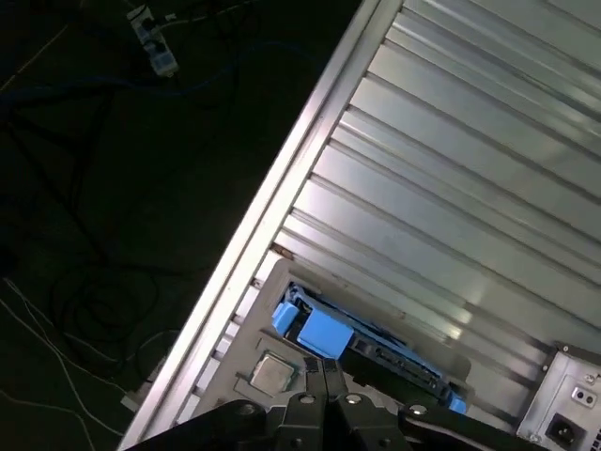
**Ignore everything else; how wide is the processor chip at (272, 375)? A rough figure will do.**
about 4 centimetres

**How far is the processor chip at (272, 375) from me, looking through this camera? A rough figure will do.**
about 34 centimetres

